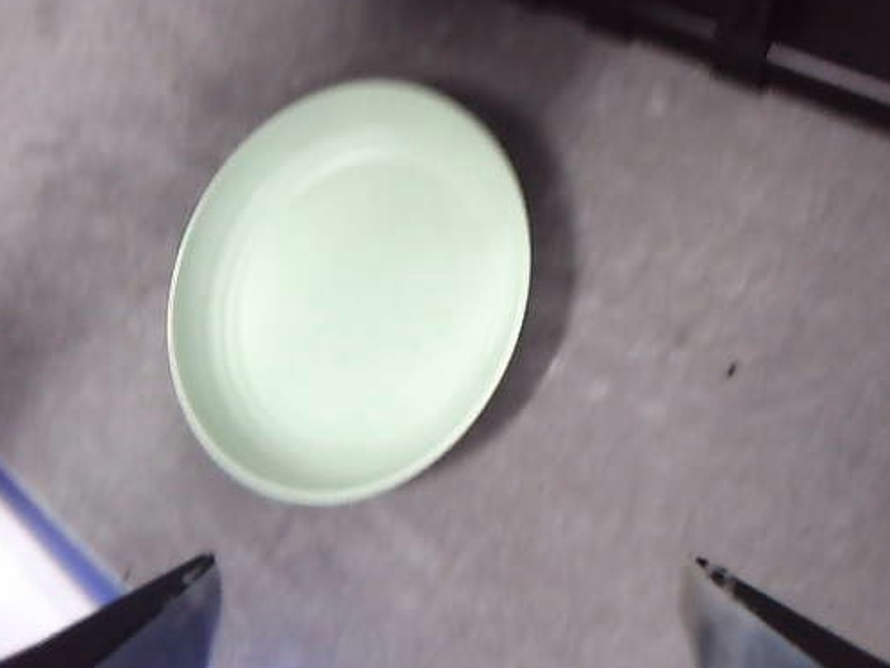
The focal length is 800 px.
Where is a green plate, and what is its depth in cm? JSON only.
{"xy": [354, 263], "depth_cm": 41.1}
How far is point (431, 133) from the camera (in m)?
0.384
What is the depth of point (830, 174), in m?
0.324
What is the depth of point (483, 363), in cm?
36.9
